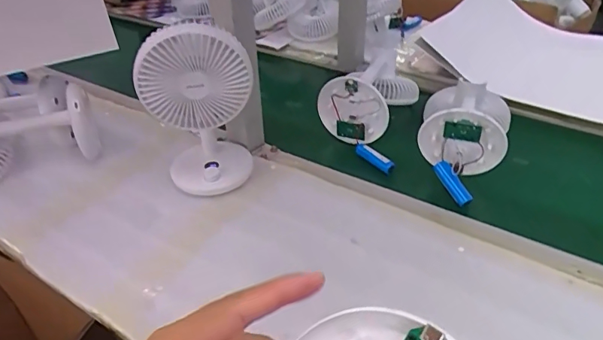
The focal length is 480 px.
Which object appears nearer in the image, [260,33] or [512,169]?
[512,169]

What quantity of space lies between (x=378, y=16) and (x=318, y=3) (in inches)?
5.18

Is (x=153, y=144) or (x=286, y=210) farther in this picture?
(x=153, y=144)

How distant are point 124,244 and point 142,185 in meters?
0.119

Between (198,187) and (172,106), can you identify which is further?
(198,187)

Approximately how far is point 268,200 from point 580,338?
358 mm

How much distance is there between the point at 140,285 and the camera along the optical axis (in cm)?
53.9

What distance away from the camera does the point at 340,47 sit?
881 millimetres

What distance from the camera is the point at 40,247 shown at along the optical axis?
1.953 feet

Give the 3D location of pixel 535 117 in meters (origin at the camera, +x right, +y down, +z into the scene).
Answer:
(0.371, -0.083, 0.754)

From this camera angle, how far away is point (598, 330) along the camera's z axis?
17.45 inches

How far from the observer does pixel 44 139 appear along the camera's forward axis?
743 mm

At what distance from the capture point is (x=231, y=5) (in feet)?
1.622

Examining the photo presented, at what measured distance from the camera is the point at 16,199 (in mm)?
696

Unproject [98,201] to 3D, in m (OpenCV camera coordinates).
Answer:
(-0.299, 0.047, 0.699)

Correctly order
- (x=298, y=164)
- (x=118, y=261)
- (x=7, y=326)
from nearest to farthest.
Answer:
1. (x=118, y=261)
2. (x=298, y=164)
3. (x=7, y=326)

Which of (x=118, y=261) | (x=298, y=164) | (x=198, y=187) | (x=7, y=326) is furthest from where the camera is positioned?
(x=7, y=326)

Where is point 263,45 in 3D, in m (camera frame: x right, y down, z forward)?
(-0.087, -0.285, 1.089)

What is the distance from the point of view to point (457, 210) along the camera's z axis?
62.2 centimetres

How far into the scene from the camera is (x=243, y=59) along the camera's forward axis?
0.514m

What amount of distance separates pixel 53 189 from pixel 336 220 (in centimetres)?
45.4

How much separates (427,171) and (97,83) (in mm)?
766
